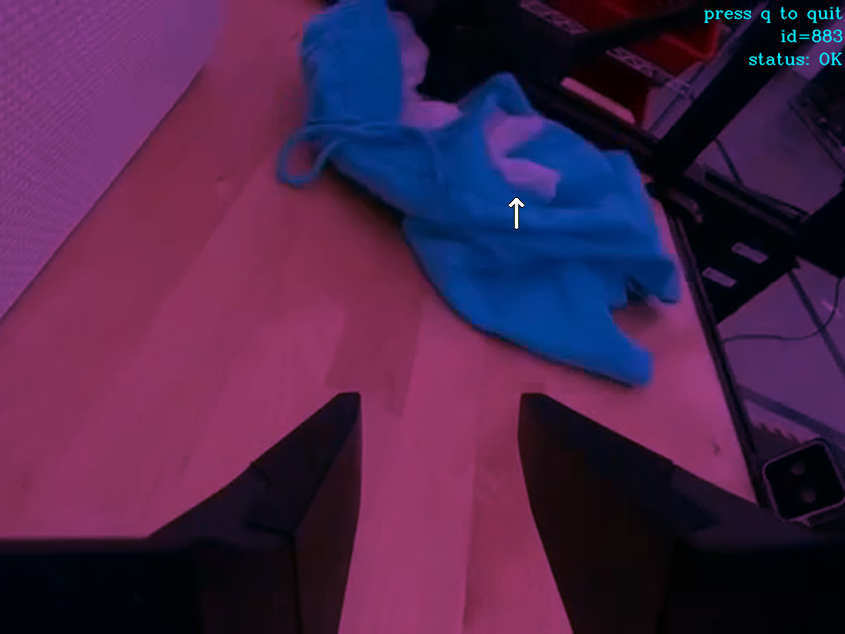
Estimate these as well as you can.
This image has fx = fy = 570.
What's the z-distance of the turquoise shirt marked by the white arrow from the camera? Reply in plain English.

From the viewpoint of this photo, the turquoise shirt marked by the white arrow is 13.9 inches away.

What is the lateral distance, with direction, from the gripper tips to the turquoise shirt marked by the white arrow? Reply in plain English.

The lateral offset of the turquoise shirt marked by the white arrow from the gripper fingertips is 2.6 inches to the right.

